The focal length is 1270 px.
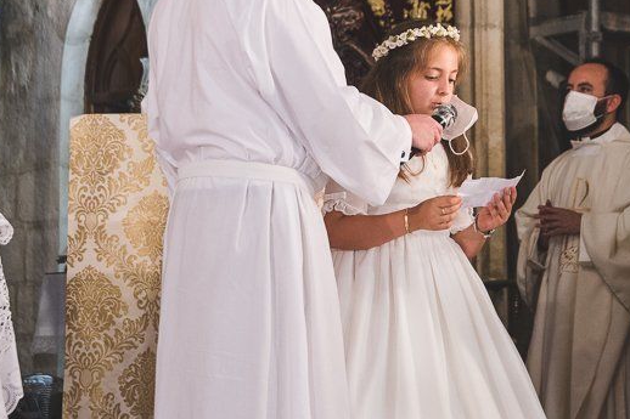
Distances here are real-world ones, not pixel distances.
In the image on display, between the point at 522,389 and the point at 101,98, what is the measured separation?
453 cm

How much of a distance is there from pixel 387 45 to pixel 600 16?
1.98 m

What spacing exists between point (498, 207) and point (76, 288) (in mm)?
1353

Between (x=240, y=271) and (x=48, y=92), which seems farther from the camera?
(x=48, y=92)

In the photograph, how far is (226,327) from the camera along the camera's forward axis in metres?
2.79

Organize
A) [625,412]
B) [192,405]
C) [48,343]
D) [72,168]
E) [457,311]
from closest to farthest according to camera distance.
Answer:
[192,405]
[457,311]
[72,168]
[625,412]
[48,343]

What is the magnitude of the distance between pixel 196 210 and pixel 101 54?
186 inches

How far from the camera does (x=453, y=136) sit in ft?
11.7

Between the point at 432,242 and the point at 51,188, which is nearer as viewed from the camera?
the point at 432,242

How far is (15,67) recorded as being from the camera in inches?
296

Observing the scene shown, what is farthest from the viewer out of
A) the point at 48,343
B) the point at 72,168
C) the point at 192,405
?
the point at 48,343

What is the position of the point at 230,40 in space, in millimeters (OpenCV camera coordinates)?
(-187, -374, 2802)

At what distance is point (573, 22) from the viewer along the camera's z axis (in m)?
5.52

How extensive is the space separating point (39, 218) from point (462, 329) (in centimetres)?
446

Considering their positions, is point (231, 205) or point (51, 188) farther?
point (51, 188)

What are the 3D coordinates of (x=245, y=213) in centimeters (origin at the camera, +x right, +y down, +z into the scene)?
(-15, 1, 283)

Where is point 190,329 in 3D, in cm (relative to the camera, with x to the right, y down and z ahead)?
(-27, 27, 283)

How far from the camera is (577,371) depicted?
4.77m

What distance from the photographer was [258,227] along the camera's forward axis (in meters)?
2.82

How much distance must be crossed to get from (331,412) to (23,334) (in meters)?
4.94

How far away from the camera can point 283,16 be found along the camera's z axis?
9.13 ft

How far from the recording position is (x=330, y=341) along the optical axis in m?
2.84

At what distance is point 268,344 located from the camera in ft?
9.07
